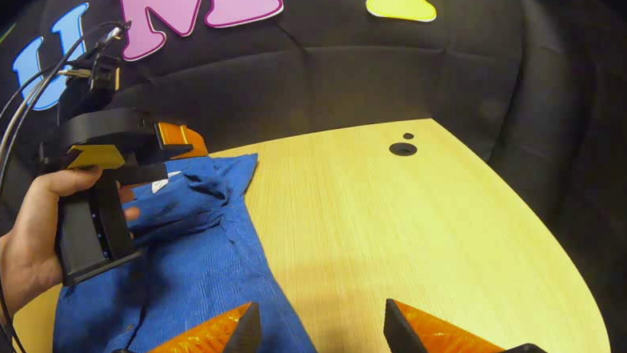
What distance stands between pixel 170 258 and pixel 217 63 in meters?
0.422

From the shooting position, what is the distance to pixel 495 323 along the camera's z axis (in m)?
0.166

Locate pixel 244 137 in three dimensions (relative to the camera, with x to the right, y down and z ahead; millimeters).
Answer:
(-165, -110, 597)

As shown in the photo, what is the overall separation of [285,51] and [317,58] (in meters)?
0.068

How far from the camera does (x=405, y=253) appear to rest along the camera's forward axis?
0.272m

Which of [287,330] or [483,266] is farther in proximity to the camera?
[483,266]

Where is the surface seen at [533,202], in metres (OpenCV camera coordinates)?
(0.676, 0.059, 0.569)

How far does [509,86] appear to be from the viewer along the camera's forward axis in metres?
0.546

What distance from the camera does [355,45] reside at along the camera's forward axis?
0.468m

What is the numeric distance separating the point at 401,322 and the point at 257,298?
0.592ft

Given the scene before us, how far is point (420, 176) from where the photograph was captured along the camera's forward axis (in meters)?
0.403

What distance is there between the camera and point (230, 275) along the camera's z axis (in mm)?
270

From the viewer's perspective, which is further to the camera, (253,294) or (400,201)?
(400,201)

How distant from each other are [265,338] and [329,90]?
530 mm

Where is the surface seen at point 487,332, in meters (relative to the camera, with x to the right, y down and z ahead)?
(0.172, 0.165, 0.161)

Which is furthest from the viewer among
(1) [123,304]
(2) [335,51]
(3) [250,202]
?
(2) [335,51]

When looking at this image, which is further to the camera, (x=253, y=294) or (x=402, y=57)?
(x=402, y=57)

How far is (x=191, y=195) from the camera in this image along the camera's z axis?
428 millimetres

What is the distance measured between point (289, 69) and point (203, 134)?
0.263 meters

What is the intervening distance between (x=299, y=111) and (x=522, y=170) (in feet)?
2.240

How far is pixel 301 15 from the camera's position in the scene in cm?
40.9

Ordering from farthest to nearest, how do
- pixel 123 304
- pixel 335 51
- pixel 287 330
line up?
pixel 335 51 > pixel 123 304 > pixel 287 330

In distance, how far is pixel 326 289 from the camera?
0.247 metres
